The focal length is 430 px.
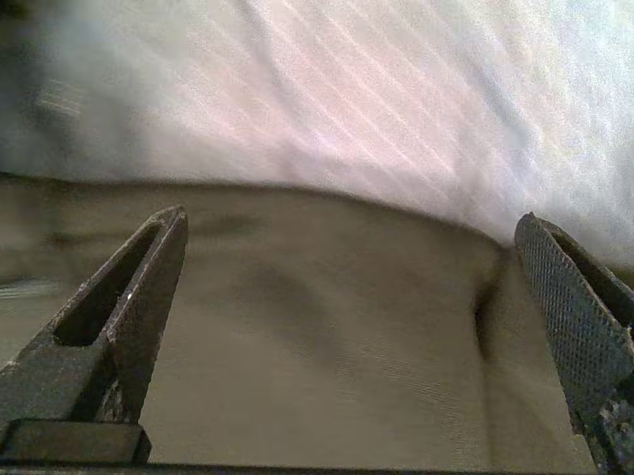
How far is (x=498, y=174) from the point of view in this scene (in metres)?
0.141

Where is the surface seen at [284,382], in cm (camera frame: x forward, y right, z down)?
(15.5, -1.2, 5.3)

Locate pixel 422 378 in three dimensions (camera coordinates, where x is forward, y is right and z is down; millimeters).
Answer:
(140, 35, 47)

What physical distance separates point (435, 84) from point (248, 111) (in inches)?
2.49

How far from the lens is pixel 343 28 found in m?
0.138

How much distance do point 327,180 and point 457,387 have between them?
0.082 meters

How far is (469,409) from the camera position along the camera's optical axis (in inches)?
5.53

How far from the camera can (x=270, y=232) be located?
0.145 metres

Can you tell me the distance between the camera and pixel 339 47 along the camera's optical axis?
139mm

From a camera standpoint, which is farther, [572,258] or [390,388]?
[390,388]

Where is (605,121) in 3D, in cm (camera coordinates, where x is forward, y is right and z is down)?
(13.3, 9.1, -3.6)

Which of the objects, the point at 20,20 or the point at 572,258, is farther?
the point at 20,20

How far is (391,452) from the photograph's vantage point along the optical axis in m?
0.149

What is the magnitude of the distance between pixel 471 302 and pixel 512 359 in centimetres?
2.3

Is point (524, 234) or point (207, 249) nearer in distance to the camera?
point (524, 234)

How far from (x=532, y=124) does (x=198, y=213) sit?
0.372 ft

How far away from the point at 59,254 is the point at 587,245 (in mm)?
174

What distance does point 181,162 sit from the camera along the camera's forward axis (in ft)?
0.506

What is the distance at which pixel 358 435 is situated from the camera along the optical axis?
15.1 centimetres

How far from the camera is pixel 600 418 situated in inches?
3.07

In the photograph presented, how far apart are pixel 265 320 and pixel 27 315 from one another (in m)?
0.078
